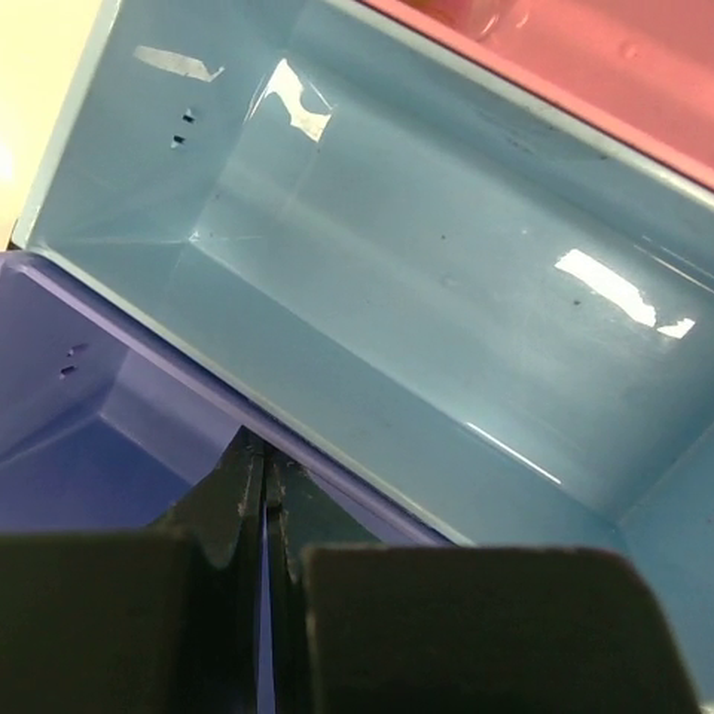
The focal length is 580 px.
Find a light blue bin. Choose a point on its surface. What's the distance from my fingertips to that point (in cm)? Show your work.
Where the fingertips would meet: pixel (268, 437), depth ≈ 14.9 cm
Light blue bin: pixel (473, 296), depth ≈ 16.8 cm
Forward = object depth − fingertip depth = 16.8 − 14.9 = 1.9 cm
Right of the fingertips ≈ 5.9 cm
Down from the fingertips ≈ -3.8 cm
Distance = √(forward² + right² + down²) = √(1.9² + 5.9² + (-3.8)²) = 7.3 cm
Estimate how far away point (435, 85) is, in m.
0.122
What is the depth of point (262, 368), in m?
0.136
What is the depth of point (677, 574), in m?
0.128
